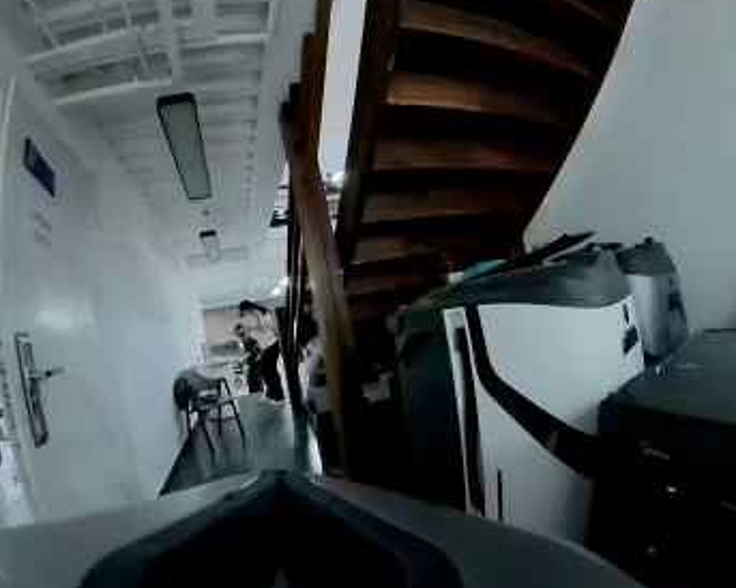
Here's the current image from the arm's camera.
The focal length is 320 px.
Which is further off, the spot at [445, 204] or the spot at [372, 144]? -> The spot at [445, 204], I'd say.
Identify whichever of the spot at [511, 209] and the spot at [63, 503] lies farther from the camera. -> Looks like the spot at [511, 209].
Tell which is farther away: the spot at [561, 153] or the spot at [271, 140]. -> I'd go with the spot at [271, 140].
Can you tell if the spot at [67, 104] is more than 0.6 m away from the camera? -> Yes.
